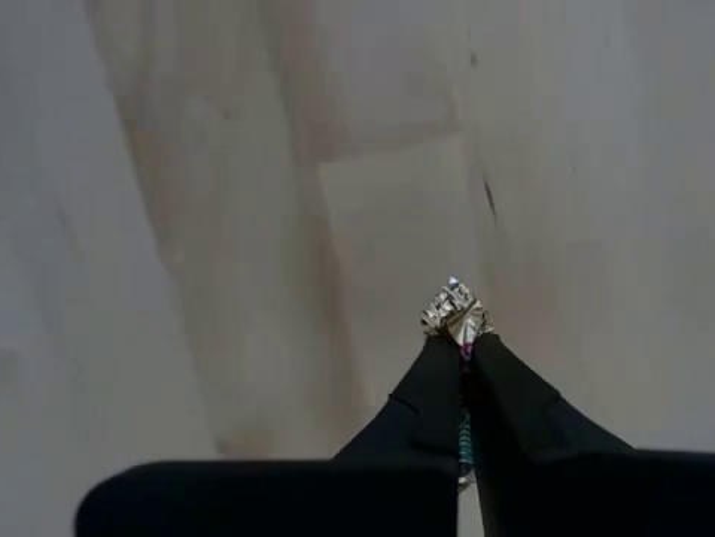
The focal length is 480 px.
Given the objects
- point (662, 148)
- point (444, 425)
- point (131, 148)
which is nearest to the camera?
point (444, 425)

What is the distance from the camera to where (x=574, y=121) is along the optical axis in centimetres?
12.4

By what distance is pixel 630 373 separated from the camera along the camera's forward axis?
13.4 cm

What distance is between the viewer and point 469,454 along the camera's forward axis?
86mm

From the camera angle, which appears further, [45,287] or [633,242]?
[45,287]

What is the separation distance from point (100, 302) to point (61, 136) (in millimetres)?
48

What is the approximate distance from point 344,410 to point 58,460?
96mm

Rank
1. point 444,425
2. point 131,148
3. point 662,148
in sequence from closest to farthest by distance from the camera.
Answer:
point 444,425 < point 662,148 < point 131,148

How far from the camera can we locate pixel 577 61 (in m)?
0.121

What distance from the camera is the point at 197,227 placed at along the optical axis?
0.144 meters

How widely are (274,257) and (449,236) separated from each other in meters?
0.050

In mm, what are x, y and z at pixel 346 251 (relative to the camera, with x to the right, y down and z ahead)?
(-3, -5, 139)

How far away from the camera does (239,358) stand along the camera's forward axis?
15.0 cm

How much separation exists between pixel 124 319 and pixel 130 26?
83mm

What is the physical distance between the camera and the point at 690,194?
4.85 inches

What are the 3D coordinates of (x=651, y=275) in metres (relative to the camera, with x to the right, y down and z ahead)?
(0.083, 0.002, 0.128)

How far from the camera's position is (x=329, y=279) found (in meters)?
0.141

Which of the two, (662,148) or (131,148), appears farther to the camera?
(131,148)

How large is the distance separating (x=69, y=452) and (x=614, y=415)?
172 millimetres

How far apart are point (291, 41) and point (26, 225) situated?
95 mm

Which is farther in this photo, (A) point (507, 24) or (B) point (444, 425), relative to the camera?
(A) point (507, 24)

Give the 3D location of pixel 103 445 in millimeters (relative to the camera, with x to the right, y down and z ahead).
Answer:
(-81, 57, 162)

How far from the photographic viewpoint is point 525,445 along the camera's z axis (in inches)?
2.30
